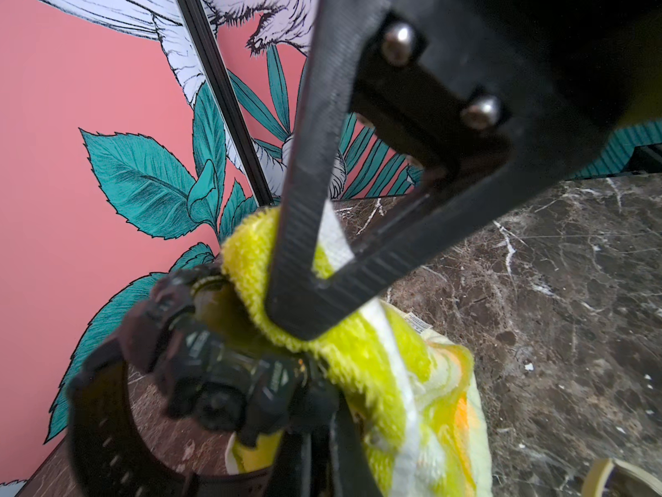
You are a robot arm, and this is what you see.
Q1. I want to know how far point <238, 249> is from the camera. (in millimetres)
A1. I'd estimate 68 millimetres.

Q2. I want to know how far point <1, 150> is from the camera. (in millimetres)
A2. I'd estimate 300 millimetres.

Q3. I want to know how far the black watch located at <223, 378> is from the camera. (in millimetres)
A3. I'd estimate 62 millimetres.

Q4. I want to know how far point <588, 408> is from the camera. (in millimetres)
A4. I'd estimate 229 millimetres.

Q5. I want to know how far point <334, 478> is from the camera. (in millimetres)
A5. I'd estimate 62 millimetres.

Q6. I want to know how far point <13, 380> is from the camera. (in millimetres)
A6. I'd estimate 312 millimetres.

